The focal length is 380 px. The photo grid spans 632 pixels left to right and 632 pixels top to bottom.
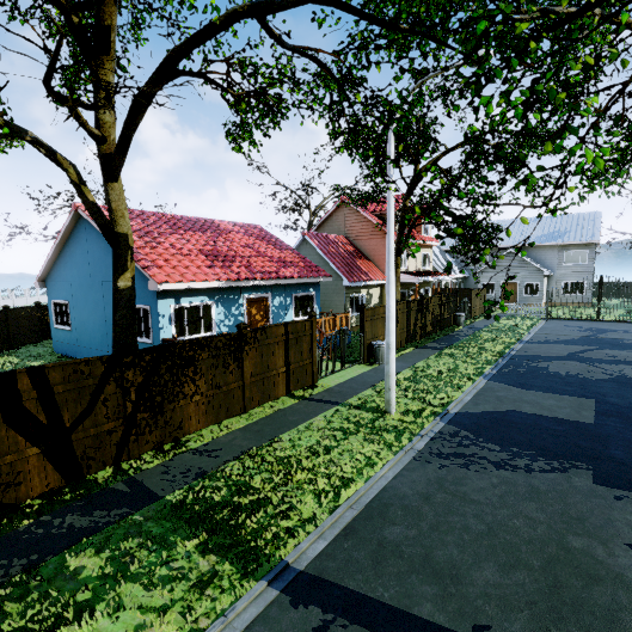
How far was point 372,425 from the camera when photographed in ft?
33.5

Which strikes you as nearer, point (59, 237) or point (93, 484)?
point (93, 484)

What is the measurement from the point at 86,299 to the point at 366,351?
12614 mm

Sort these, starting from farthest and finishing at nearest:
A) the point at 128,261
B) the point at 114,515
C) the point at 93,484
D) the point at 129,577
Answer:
1. the point at 128,261
2. the point at 93,484
3. the point at 114,515
4. the point at 129,577

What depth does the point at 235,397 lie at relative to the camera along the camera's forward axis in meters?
10.8

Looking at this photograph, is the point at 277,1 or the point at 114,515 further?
the point at 114,515

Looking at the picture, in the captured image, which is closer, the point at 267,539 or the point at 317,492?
the point at 267,539

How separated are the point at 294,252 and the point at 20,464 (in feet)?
56.8

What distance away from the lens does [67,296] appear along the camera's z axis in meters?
18.3

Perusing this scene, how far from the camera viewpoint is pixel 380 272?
2783 cm

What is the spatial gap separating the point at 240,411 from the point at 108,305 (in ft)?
28.8

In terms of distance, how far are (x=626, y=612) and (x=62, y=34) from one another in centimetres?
1140

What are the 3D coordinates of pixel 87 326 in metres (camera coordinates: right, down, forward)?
(-10.28, 0.51, 17.37)

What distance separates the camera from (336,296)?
24742 millimetres

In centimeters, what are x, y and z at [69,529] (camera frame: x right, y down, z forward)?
(-400, 349, 619)

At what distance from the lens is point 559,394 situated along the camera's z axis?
12.5 meters

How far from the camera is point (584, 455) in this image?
838cm

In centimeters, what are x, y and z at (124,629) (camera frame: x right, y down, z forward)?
(-227, 373, 449)

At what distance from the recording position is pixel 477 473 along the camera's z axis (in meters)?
7.78

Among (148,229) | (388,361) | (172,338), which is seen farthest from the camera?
(148,229)

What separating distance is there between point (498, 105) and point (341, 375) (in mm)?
11542

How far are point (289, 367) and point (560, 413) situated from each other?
8.19 meters

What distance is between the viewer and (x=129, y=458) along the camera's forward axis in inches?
329
